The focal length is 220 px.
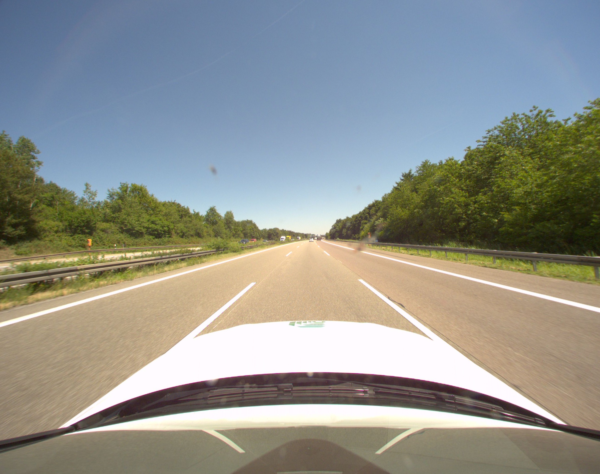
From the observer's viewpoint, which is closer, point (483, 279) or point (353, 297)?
point (353, 297)

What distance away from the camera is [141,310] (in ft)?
16.0

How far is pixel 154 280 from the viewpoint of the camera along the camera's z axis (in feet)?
28.4

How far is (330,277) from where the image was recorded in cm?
860

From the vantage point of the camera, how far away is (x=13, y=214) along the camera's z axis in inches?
947

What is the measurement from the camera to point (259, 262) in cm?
1454

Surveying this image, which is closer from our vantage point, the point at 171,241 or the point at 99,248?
the point at 99,248

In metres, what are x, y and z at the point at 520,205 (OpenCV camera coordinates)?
(16.27, -2.25, 16.89)

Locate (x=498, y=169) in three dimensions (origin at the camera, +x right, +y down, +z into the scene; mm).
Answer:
(16270, -5499, 18769)

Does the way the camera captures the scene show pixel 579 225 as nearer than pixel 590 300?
No

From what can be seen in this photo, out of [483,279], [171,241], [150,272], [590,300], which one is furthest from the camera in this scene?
[171,241]

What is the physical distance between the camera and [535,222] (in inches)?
544

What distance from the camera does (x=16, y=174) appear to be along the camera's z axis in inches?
943

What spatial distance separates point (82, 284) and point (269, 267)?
712cm

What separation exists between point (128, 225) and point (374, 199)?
63.4 m

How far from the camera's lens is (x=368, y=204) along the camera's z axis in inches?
2842

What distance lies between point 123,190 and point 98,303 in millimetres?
46893

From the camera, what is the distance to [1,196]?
86.5 ft

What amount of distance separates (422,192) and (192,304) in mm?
31566

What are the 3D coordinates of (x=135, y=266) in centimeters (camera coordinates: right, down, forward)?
(-816, 149, 1085)

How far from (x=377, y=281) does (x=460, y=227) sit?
17815 mm

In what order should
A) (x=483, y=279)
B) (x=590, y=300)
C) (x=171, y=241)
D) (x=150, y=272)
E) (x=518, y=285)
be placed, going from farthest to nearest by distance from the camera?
(x=171, y=241) > (x=150, y=272) > (x=483, y=279) > (x=518, y=285) > (x=590, y=300)

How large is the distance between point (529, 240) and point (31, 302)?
854 inches
